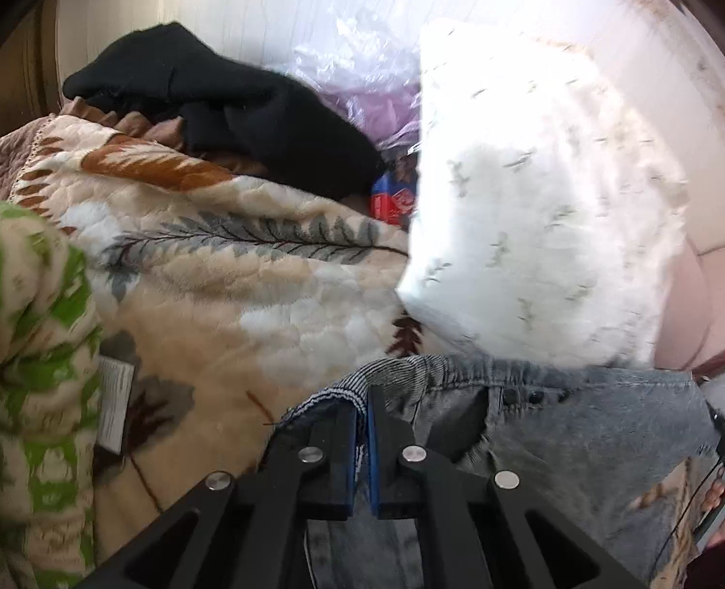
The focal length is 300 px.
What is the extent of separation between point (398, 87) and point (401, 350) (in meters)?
0.25

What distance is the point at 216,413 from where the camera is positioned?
16.3 centimetres

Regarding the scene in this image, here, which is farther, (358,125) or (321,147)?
(358,125)

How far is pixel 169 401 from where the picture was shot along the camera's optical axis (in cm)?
15.4

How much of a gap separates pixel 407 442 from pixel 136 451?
0.17m

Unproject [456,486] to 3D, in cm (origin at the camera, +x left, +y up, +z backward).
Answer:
(-2.3, -4.6, -5.9)

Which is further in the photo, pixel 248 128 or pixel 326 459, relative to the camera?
pixel 248 128

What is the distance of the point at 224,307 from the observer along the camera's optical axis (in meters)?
0.19

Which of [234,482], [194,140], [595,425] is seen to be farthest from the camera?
[194,140]

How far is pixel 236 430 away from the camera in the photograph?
0.533 ft

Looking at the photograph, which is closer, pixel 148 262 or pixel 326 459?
pixel 326 459

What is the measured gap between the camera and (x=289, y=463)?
2.68 inches

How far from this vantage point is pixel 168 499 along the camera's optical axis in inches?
4.73

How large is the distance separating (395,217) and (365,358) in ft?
0.43

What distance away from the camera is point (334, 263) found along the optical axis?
23.2cm

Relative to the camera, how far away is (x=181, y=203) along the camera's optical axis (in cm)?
18.7

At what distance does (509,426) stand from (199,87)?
355 millimetres

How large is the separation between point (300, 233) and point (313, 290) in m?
0.05

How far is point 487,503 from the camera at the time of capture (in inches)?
2.23

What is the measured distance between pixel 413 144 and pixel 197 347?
10.14 inches

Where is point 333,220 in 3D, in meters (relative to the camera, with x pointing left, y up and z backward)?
(0.023, 0.059, -0.235)

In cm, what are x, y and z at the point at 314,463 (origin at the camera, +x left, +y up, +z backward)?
(1.3, -4.4, -6.9)

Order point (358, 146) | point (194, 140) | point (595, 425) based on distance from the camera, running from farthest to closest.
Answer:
point (358, 146)
point (194, 140)
point (595, 425)
